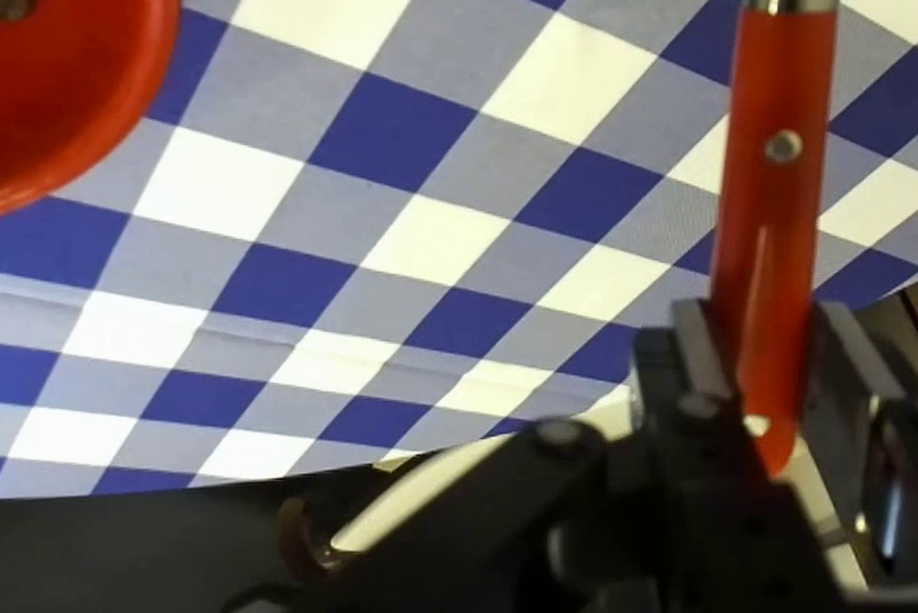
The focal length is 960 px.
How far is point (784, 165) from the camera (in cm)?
14.7
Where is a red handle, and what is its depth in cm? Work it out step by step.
Pixel: (784, 43)
Opposite edges: (715, 235), (815, 244)
Apparent size = √((815 - 715)² + (244 - 235)²) = 100 px
Physical size ≈ 1.6 cm
Distance from the camera = focal length × physical size / apparent size = 960 × 1.6 / 100 = 15.4 cm
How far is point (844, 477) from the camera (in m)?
0.139
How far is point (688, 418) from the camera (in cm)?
12.6
